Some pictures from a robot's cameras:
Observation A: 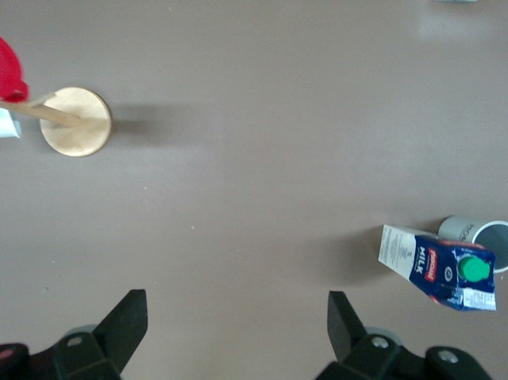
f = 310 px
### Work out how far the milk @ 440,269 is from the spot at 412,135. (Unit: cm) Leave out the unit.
27.2

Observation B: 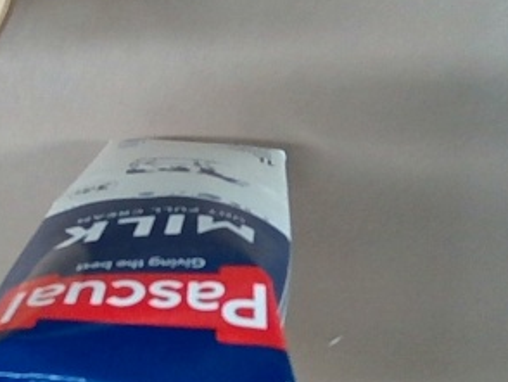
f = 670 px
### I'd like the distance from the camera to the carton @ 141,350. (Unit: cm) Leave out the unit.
10.4

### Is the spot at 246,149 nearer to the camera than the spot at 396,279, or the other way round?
spot at 246,149

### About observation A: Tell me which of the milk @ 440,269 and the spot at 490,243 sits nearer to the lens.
milk @ 440,269

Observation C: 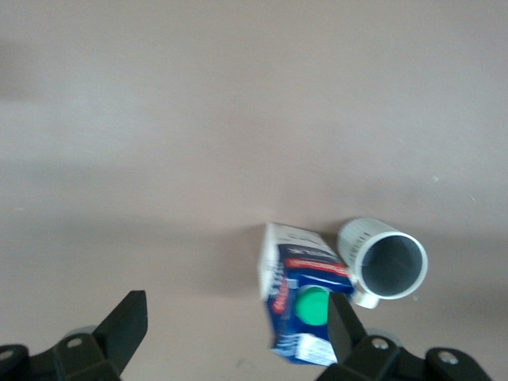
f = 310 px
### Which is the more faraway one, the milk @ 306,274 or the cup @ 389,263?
cup

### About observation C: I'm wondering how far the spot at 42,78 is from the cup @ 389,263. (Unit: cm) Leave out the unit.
54.0

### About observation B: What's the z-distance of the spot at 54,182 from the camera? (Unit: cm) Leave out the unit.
32.5

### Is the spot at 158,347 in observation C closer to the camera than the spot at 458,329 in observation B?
No

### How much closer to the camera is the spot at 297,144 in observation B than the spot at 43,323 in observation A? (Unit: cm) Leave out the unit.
25.8

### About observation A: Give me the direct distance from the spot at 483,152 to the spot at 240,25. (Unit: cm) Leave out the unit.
51.6

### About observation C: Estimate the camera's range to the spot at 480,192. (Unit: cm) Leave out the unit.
44.7

